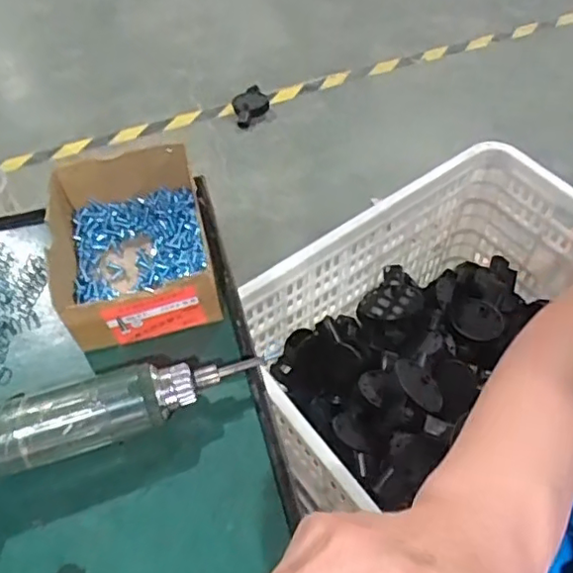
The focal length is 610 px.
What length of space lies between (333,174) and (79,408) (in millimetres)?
1433

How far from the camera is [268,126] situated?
184.6cm

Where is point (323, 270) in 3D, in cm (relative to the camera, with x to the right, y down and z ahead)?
(6.1, -2.7, 101.6)

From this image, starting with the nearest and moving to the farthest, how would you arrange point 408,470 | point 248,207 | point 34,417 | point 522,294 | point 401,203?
point 34,417 < point 408,470 < point 401,203 < point 522,294 < point 248,207

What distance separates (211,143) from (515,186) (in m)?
0.83

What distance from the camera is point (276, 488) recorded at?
36.4cm

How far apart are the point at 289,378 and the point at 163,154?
680 mm

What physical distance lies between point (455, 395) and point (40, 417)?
2.501 ft

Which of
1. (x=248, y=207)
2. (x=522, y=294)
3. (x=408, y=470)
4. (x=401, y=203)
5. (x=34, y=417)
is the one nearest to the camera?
(x=34, y=417)

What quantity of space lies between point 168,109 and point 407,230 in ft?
3.94

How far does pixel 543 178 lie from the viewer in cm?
110.0

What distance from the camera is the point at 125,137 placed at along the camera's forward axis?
70.13 inches

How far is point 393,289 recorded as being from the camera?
1.13m

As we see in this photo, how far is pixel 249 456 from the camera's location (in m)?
0.38

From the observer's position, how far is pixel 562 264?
1131mm

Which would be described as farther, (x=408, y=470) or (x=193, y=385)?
(x=408, y=470)

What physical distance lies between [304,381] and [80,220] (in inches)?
26.54

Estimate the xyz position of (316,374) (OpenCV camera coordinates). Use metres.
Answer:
(0.053, 0.158, 1.083)

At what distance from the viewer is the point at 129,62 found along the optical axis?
199.6cm

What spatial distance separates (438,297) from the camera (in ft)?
3.85

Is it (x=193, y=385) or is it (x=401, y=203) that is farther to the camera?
(x=401, y=203)

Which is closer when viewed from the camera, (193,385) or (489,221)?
(193,385)

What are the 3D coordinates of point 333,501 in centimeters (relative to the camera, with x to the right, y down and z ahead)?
(6.6, 30.4, 85.5)
